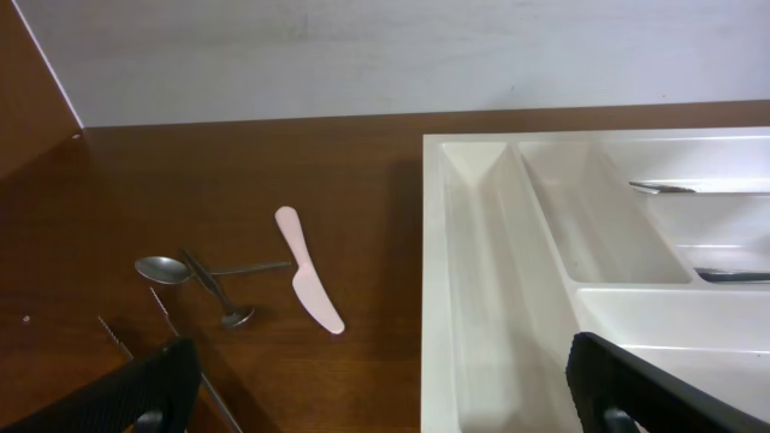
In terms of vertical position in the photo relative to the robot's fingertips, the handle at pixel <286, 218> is further up.
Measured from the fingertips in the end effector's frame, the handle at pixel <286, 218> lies 10 cm left, 11 cm down and 29 cm forward.
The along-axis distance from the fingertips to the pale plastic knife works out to 19 cm.
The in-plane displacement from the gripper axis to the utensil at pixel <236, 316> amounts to 12 cm left and 13 cm down.
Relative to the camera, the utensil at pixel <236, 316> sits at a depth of 30 cm.
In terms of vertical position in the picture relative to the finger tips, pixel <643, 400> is further down.
